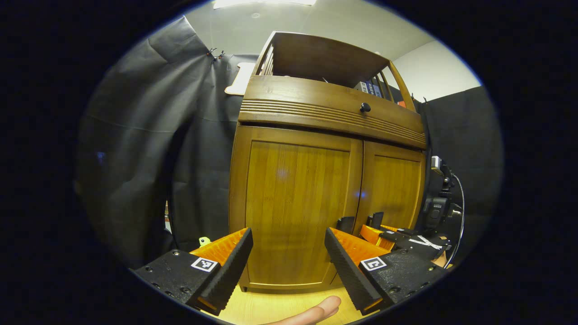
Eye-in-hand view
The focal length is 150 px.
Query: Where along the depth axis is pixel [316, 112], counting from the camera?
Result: Approximately 0.280 m.
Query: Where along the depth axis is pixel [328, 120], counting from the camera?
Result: Approximately 0.281 m.
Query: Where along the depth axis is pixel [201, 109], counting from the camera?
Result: Approximately 0.606 m.
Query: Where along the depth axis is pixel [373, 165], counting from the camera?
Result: Approximately 0.292 m.
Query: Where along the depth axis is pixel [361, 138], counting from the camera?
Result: Approximately 0.296 m.
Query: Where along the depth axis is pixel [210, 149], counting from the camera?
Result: Approximately 0.632 m.
